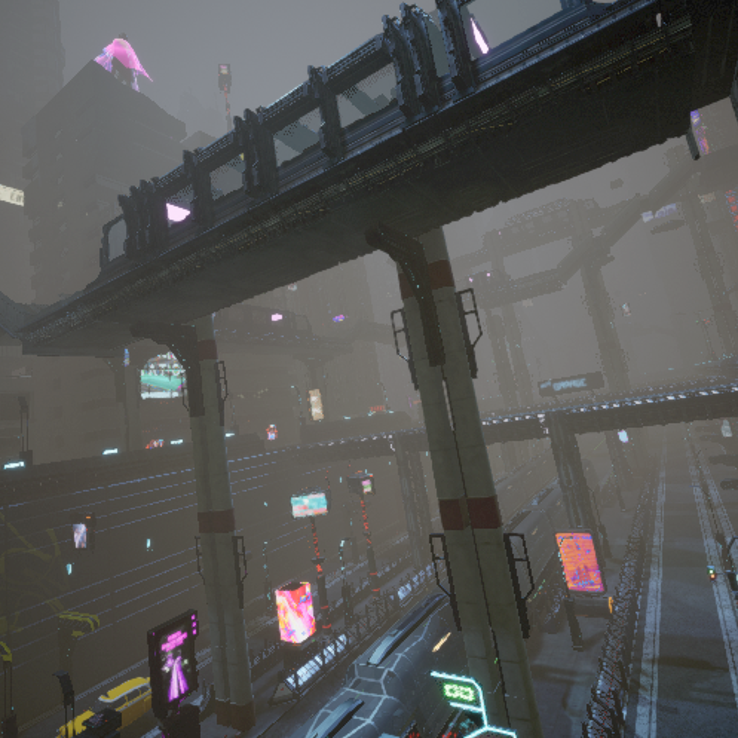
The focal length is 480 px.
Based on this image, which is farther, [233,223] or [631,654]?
[631,654]

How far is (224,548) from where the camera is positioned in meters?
24.7

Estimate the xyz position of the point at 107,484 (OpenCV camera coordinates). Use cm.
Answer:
(-1862, 807, 3410)

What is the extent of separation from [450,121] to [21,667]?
35909 mm

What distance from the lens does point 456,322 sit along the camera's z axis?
1821 cm

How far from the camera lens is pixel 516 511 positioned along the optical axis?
51.4 m

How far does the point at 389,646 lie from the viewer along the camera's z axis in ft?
61.2

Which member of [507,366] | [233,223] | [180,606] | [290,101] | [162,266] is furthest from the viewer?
[507,366]

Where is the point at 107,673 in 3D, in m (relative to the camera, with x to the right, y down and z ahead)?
(-17.03, 19.59, 32.09)

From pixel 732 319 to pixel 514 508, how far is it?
156 ft

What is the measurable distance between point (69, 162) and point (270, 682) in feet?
181

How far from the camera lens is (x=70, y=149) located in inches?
2031

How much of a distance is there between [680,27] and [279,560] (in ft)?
154

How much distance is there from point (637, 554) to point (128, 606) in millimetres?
37267

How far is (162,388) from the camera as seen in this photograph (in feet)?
165

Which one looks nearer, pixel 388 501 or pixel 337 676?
pixel 337 676

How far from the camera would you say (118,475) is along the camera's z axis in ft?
115

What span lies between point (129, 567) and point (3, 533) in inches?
350

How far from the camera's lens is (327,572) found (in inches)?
1851

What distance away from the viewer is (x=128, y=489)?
34.9 metres

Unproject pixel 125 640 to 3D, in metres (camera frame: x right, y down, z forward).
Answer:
(-16.56, 18.23, 33.33)

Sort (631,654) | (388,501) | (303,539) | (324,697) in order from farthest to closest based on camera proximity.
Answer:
(388,501) → (303,539) → (324,697) → (631,654)

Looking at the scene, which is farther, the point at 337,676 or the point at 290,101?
the point at 337,676
